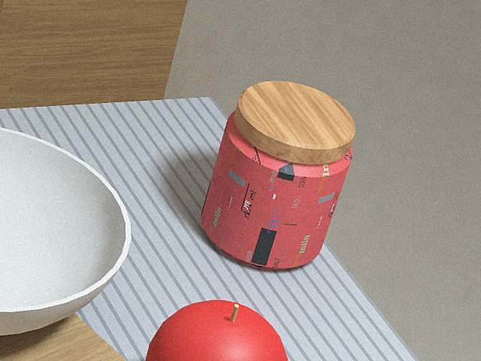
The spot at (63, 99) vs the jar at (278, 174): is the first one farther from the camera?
yes
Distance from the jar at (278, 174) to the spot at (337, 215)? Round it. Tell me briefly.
Roughly 1.5 m.
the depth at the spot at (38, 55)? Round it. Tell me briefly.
2.3 m from the camera.
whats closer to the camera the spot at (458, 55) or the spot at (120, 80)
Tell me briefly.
The spot at (120, 80), by the look of it.
